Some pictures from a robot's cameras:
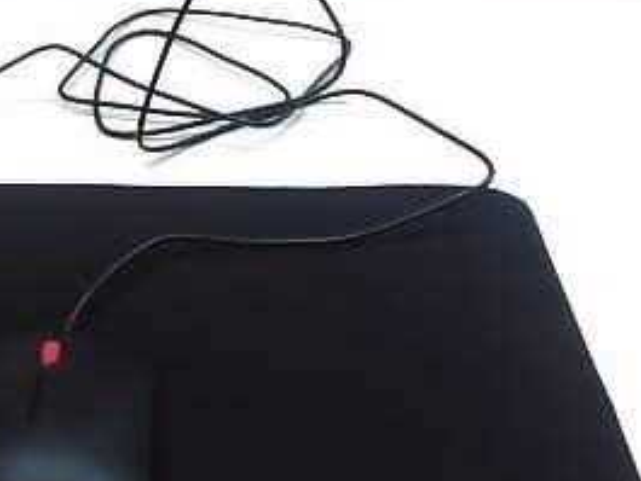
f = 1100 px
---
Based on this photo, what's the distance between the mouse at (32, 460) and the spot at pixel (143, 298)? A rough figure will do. around 11cm
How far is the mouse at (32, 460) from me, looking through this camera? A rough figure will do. around 26cm
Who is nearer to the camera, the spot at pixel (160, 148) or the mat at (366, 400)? the mat at (366, 400)
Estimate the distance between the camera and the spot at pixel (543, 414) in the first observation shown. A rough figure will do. around 33cm
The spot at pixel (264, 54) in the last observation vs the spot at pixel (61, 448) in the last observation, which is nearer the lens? the spot at pixel (61, 448) in the last observation
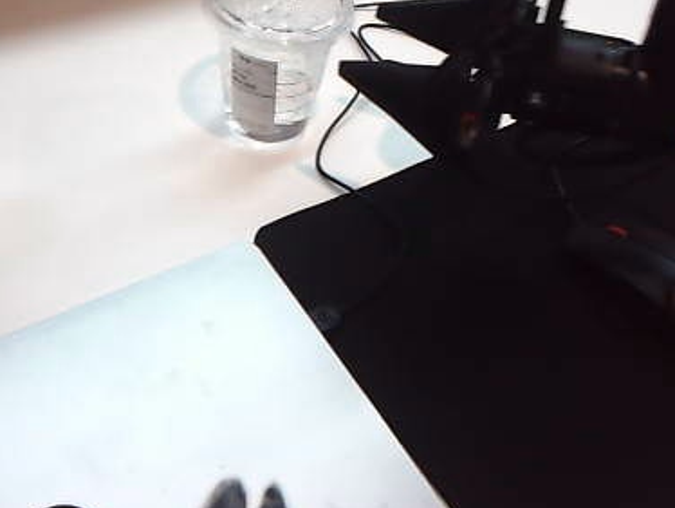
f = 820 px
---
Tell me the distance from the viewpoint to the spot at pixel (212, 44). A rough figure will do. around 64cm
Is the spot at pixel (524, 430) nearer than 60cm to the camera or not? yes
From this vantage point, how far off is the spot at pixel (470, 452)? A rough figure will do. around 44cm
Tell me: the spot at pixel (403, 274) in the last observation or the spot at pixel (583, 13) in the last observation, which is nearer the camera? the spot at pixel (403, 274) in the last observation
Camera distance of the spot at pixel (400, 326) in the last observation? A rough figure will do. around 49cm
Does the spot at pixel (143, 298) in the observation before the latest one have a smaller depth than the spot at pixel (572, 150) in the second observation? yes
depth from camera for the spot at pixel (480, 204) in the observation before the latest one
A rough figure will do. around 42cm
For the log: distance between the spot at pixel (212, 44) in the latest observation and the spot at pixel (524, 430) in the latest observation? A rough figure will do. around 37cm
